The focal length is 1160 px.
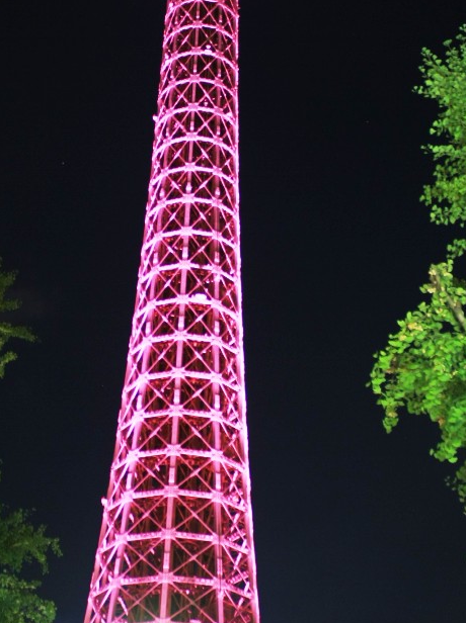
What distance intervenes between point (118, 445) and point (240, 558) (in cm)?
599

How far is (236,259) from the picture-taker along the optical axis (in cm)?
4552

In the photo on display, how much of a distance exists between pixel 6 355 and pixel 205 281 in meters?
24.7

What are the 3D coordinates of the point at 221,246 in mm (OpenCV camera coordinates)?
(-464, -2562, 45486)

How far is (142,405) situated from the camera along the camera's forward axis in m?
41.5

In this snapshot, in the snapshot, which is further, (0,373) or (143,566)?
(143,566)

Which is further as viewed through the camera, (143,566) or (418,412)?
(143,566)

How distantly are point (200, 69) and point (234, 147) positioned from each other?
429 centimetres

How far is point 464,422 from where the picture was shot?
1194 centimetres

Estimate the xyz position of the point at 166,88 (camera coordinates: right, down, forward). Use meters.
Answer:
(-2.86, -9.63, 49.83)

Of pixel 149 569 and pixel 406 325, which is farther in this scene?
pixel 149 569

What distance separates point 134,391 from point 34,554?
2465 cm

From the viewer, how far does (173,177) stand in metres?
47.5

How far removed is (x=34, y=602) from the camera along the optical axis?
17360 mm

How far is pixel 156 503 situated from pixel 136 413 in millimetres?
3386

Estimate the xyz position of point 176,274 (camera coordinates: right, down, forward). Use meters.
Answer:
(-2.18, -1.43, 44.80)

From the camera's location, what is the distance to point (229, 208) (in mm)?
46597

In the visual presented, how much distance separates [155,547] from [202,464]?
3.36 m

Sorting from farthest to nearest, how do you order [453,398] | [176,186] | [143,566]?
[176,186]
[143,566]
[453,398]

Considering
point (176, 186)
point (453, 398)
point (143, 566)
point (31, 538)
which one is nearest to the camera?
point (453, 398)

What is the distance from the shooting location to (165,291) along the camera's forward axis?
45.5 metres

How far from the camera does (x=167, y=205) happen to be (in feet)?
151

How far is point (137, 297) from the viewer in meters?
44.7
